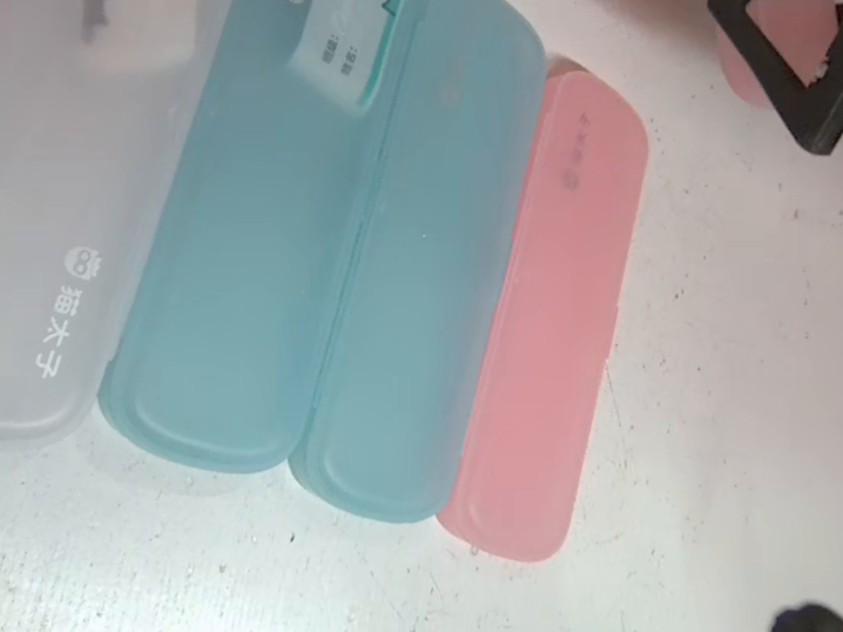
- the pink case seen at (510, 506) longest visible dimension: 220 millimetres
